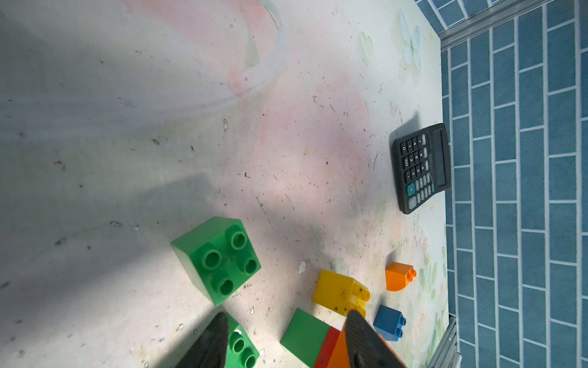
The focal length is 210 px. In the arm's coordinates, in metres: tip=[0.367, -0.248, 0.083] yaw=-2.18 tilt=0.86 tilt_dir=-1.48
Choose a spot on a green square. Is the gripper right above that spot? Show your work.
Green square: pixel (220, 260)
Where the gripper would land: (222, 276)
Gap right in the image ≈ -0.020 m
Gap up in the image ≈ 0.021 m
Image right, in the arm's axes = (cos(yaw), sin(yaw)) = (cos(-2.18), sin(-2.18)) = (-0.572, -0.820)
Image up, in the arm's axes = (-sin(yaw), cos(yaw)) = (0.820, -0.572)
Move = gap right * image right + gap up * image up = -0.020 * (-0.572, -0.820) + 0.021 * (0.820, -0.572) = (0.029, 0.004) m
Goal = tip + move = (0.367, -0.248) + (0.029, 0.004) = (0.396, -0.244) m
Length of the move = sqrt(0.029^2 + 0.004^2) = 0.029 m
Lined up (within 0.02 m)? 0.029 >= 0.02, so no
